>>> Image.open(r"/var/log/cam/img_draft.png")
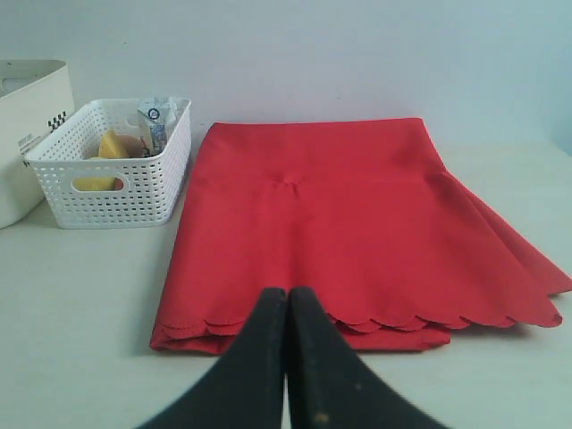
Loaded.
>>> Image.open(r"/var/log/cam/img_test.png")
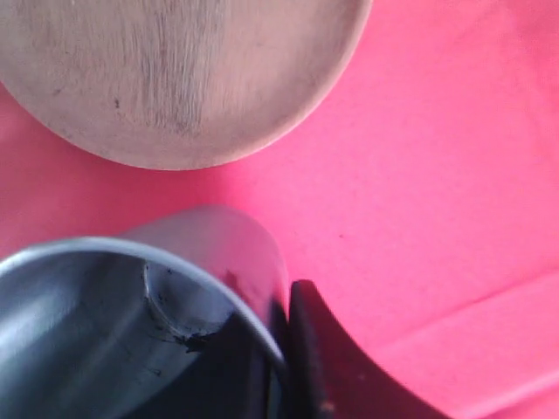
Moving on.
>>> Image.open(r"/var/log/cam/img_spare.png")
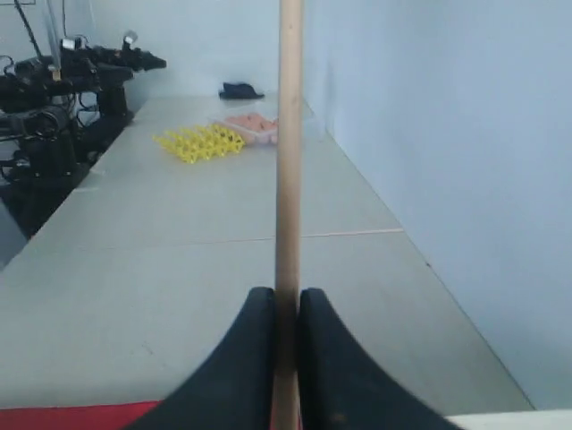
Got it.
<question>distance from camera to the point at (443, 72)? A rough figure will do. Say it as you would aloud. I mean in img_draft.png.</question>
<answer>sixty-four centimetres</answer>
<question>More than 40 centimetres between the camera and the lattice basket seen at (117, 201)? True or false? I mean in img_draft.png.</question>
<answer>true</answer>
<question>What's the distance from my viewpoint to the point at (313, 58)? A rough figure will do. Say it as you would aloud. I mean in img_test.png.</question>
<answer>sixteen centimetres</answer>
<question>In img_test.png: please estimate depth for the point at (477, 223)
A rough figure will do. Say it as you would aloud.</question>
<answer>eighteen centimetres</answer>
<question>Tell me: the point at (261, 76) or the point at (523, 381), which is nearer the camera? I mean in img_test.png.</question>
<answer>the point at (261, 76)</answer>
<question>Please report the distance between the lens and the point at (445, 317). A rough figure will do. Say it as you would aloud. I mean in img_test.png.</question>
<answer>nineteen centimetres</answer>
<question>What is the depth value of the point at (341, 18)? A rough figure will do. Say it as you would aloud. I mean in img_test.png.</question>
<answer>sixteen centimetres</answer>
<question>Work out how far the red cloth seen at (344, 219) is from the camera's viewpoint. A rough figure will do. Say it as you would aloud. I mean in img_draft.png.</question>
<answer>fifty centimetres</answer>
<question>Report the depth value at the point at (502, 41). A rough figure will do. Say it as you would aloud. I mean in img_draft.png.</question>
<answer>sixty-two centimetres</answer>
